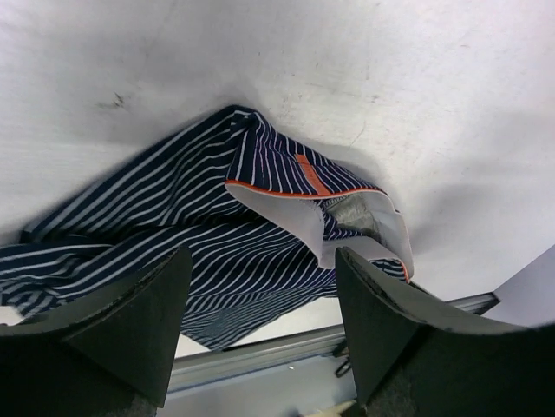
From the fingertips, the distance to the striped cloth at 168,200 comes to 7.2 cm.
